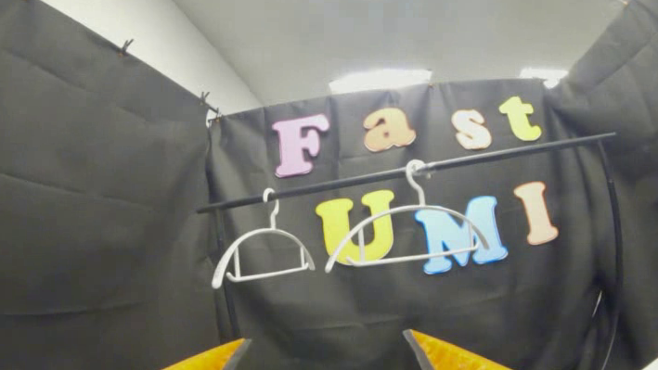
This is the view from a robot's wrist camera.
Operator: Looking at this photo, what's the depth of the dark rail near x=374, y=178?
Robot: About 575 mm.
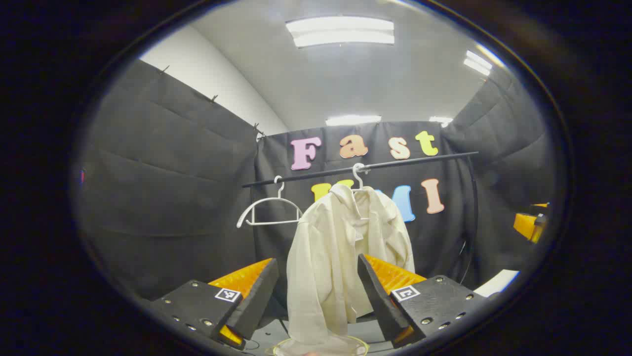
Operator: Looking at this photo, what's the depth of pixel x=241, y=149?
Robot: About 1267 mm.
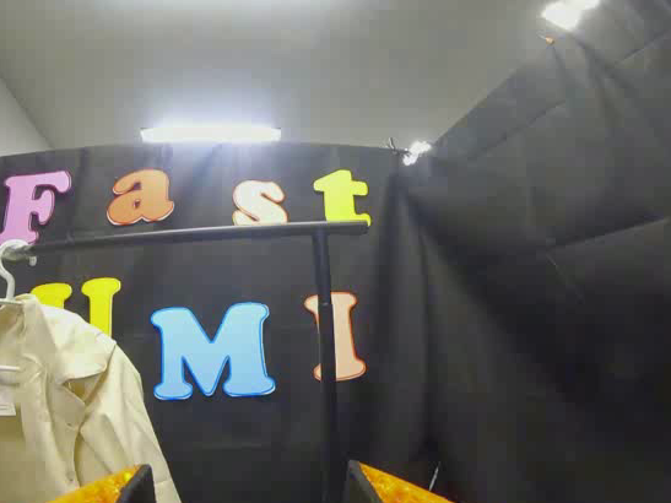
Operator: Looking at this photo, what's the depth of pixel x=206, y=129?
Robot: About 2901 mm.
